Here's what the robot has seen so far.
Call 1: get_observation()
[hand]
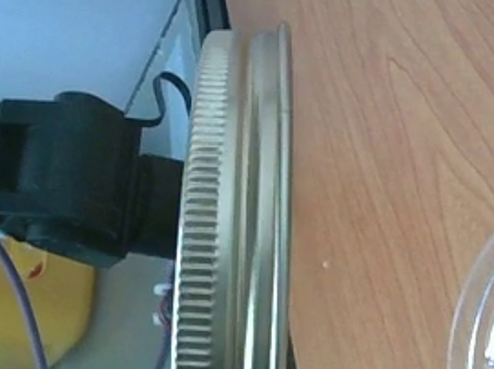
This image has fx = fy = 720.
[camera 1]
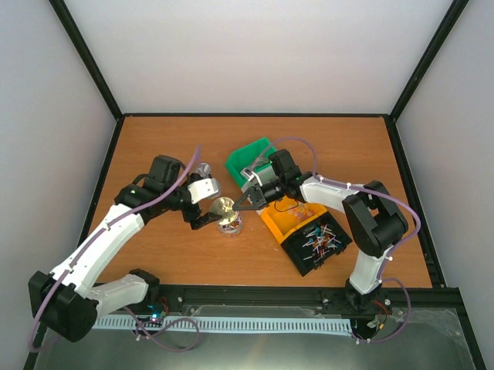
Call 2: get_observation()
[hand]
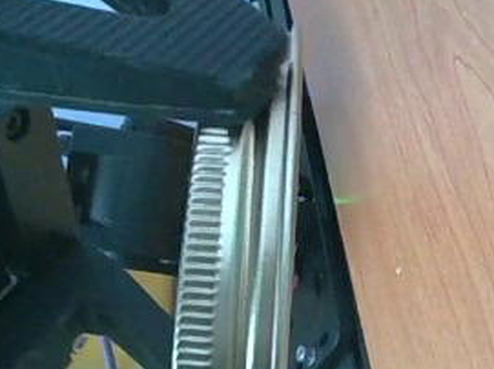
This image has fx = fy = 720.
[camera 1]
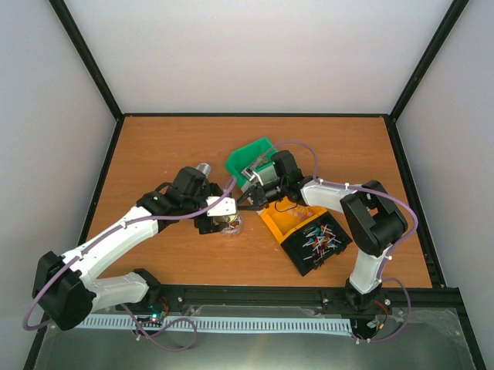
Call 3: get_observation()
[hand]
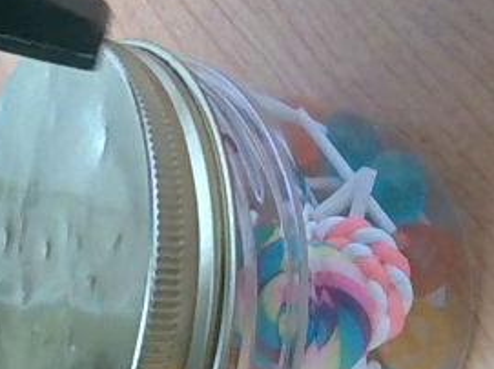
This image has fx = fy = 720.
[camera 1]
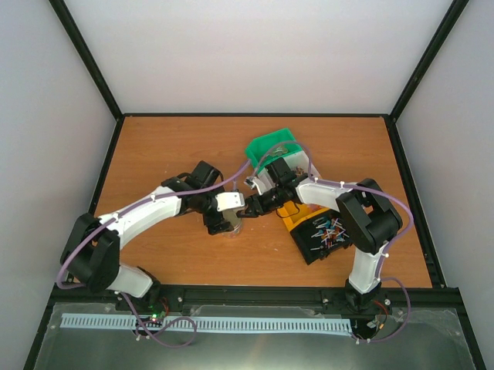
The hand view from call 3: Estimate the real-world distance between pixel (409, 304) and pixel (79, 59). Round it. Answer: Approximately 7 centimetres.
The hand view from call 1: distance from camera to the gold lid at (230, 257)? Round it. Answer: Its depth is about 8 centimetres.
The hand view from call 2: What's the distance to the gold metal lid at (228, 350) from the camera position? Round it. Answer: Roughly 8 centimetres from the viewpoint.
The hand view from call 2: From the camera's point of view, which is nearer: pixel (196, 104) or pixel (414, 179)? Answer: Pixel (196, 104) is the nearer one.
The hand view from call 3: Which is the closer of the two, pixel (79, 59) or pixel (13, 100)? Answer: Pixel (79, 59).
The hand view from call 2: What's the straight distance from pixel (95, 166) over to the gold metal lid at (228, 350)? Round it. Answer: That's roughly 32 centimetres.
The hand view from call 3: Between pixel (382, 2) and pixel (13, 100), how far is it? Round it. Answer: approx 8 centimetres
